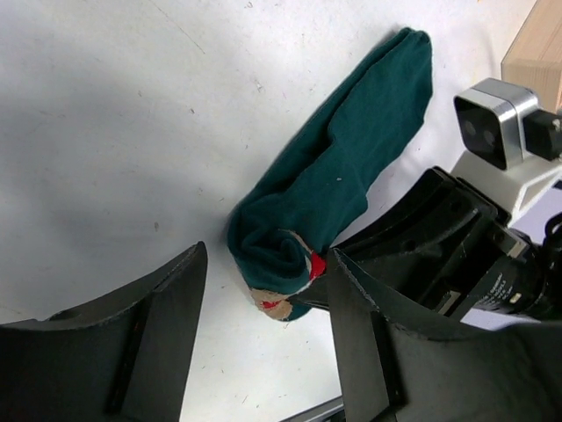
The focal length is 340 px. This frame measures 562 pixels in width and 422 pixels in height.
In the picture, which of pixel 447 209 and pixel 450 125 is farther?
pixel 450 125

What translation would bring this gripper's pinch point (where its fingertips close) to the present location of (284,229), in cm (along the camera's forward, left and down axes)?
(3.6, -0.9, -0.9)

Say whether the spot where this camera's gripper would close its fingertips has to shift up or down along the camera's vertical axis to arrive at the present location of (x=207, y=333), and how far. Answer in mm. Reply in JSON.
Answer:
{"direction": "down", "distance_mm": 53}

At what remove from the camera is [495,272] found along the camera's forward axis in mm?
197

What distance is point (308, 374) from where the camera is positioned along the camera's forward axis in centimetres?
32.8

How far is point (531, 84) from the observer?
0.355m

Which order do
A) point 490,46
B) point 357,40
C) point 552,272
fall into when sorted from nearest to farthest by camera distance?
point 357,40
point 552,272
point 490,46

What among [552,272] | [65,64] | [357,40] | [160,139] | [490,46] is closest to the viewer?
[65,64]

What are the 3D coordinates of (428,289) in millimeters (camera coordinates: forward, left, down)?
(203, -88, 45)

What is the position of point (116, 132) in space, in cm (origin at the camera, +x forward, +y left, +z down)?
(12.3, 5.9, -2.9)

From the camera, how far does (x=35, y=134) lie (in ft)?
0.349

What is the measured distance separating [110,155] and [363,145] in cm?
15.5

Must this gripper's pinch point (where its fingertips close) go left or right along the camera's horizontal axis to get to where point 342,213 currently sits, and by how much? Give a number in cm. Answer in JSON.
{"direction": "right", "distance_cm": 4.8}

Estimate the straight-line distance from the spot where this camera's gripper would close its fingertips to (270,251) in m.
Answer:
0.028

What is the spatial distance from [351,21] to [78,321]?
0.609 ft

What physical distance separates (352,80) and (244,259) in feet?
0.394

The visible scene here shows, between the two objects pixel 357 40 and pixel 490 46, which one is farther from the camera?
pixel 490 46

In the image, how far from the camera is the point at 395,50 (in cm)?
20.7

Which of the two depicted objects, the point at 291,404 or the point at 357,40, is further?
the point at 291,404

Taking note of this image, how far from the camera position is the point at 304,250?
0.182 m

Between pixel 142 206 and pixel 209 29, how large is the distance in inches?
2.93

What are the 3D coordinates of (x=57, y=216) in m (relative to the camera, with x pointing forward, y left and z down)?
(0.120, 0.078, 0.001)

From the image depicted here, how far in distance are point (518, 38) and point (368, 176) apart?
25.9 centimetres

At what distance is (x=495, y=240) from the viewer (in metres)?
0.185

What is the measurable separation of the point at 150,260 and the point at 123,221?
0.025m

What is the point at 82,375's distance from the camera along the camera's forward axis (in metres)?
0.059

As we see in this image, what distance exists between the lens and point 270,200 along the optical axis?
7.14 inches
